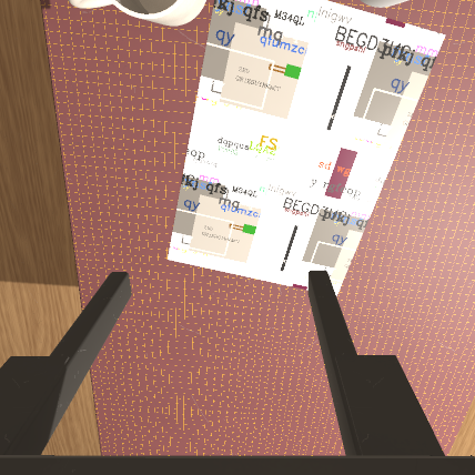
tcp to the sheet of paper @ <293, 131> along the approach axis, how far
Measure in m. 0.238
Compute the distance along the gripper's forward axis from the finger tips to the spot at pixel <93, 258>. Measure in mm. 246
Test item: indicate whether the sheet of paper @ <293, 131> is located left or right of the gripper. right
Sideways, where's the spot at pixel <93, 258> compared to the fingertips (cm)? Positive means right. -17.4
